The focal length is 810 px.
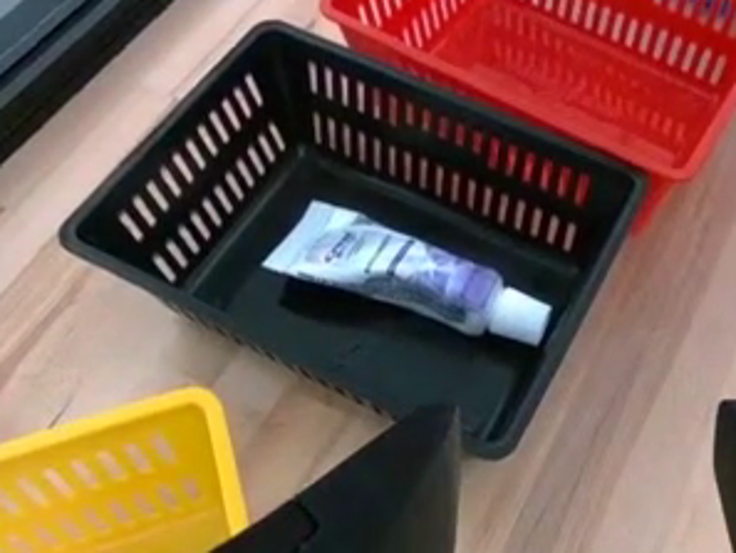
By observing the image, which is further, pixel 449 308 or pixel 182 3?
pixel 182 3

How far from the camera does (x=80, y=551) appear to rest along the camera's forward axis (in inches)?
10.01

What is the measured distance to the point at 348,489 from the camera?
3.16 inches

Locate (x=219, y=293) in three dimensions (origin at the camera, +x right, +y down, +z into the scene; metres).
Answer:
(-0.052, 0.007, 0.306)

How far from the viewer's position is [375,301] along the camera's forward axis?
298mm

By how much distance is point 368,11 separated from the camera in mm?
320

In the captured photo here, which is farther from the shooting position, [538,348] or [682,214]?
[682,214]

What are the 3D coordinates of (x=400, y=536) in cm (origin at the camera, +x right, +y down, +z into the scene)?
(0.3, 2.5, 7.6)

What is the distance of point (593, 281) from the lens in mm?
235

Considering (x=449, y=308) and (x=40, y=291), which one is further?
(x=40, y=291)

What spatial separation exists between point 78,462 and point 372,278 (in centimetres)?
10.6

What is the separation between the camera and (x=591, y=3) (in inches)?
13.44

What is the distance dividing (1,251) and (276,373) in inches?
4.63

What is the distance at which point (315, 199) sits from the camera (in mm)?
324

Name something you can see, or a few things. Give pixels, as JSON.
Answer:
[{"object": "black basket", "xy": [271, 316]}]

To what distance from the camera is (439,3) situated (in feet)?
1.160

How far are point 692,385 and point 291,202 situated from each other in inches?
6.59

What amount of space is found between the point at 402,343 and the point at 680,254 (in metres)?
0.114
